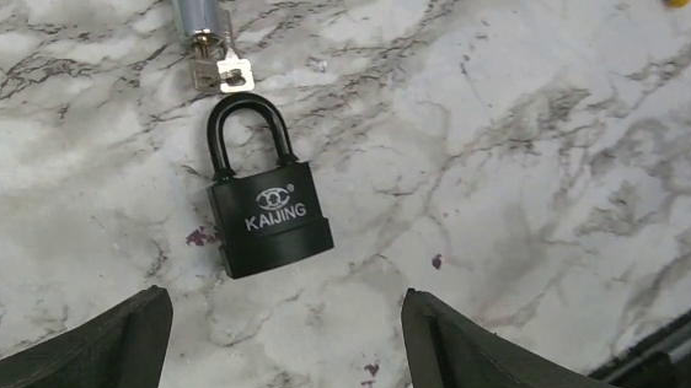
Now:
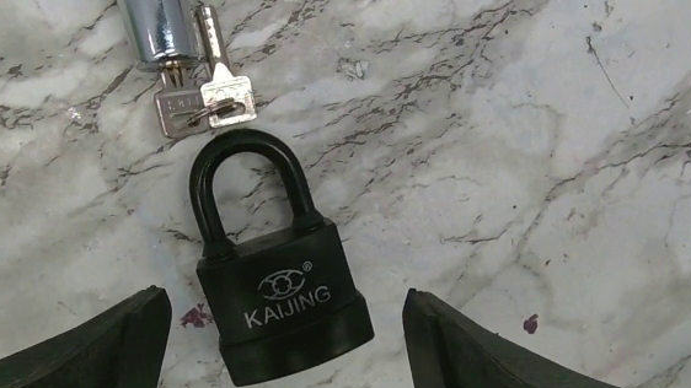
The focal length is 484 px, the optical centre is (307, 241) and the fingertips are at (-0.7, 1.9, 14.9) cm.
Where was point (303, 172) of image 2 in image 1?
[285, 126]
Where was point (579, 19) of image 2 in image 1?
[455, 51]
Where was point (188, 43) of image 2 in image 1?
[218, 26]
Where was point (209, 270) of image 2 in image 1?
[219, 187]
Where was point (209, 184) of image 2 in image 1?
[221, 128]
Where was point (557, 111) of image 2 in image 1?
[446, 108]
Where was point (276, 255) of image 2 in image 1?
[269, 177]
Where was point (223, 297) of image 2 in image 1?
[229, 207]
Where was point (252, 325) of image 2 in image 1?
[251, 229]
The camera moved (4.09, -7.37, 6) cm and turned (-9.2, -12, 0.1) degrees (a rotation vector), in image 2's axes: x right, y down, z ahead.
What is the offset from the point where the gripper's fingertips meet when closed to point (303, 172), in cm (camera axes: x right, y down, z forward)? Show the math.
Same point in image 1: (285, 126)
Lens distortion: small
With the camera's turn undone = (285, 126) rotated by (9.2, 12, -0.1) degrees = (389, 37)
Parallax in y = 37 - 172 = -135 px
Pixels from centre = 37 - 241 = -204 px
Depth = (focal length * move down - pixels from centre * move ahead) / parallax = (484 * (-7.37) - (-204) * 6) / (-135) = (-3567.08 - (-1224)) / (-135) = -2343.08 / (-135) = 17.4 cm
Right of the camera = (x - centre x) * depth / focal length = (303 - 307) * 17.4 / 484 = -0.1 cm
Down from the camera = (y - centre y) * depth / focal length = (172 - 241) * 17.4 / 484 = -2.5 cm
From the fingertips = (right, down, depth) - fingertips = (-0.1, -2.5, 17.4) - (-0.7, 1.9, 14.9) = (0.6, -4.4, 2.5) cm
If I closed now, would that point be between the fingertips? no
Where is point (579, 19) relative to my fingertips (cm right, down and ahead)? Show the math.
Same point in image 1: (455, 51)
Lens distortion: small
With the camera's turn undone = (455, 51) rotated by (9.2, 12, -0.1) degrees = (594, -71)
Parallax in y = -71 - 19 = -90 px
Pixels from centre = -71 - 241 = -312 px
Depth = (focal length * move down - pixels from centre * move ahead) / parallax = (484 * (-7.37) - (-312) * 6) / (-90) = (-3567.08 - (-1872)) / (-90) = -1695.08 / (-90) = 18.8 cm
Right of the camera: about 10.7 cm
Down from the camera: about -8.8 cm
From the fingertips = (right, down, depth) - fingertips = (10.7, -8.8, 18.8) - (-0.7, 1.9, 14.9) = (11.4, -10.7, 3.9) cm
If I closed now, would that point be between the fingertips? no
